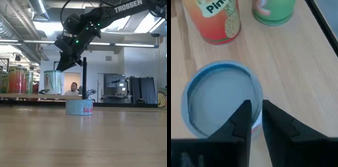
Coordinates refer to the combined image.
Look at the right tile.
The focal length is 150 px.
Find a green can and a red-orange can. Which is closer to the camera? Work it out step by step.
Green can: at (275, 9), depth ~ 21.1 cm
Red-orange can: at (212, 18), depth ~ 18.6 cm
Comparison: 18.6 < 21.1
Closer: red-orange can
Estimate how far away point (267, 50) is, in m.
0.218
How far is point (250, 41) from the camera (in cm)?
22.5
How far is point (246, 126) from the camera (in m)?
0.067
